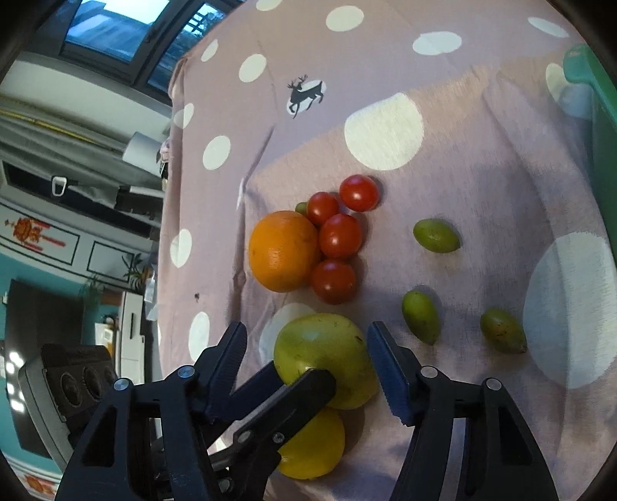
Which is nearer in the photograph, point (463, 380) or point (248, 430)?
point (248, 430)

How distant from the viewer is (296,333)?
0.125 meters

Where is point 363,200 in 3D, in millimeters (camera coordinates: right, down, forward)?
(40, -45, 160)

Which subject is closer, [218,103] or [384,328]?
[384,328]

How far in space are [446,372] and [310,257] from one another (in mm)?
114

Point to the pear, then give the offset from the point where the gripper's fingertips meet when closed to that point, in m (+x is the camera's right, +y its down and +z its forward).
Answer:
(327, 358), offset (0.009, 0.010, -0.019)

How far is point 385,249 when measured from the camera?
0.507 ft

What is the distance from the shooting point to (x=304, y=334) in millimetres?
122

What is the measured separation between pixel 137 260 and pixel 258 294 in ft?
7.439

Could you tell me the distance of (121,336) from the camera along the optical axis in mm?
1434

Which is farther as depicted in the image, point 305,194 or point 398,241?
point 305,194

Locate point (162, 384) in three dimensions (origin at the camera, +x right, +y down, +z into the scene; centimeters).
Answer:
(-5.1, 4.2, 6.5)

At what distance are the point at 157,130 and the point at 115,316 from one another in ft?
5.137

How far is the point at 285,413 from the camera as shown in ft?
0.275

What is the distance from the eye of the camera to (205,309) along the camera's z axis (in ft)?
0.976

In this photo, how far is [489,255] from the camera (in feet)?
0.339

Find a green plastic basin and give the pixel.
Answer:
(601,115)

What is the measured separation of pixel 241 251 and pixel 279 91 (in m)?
0.278

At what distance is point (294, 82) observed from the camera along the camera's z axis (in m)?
0.292
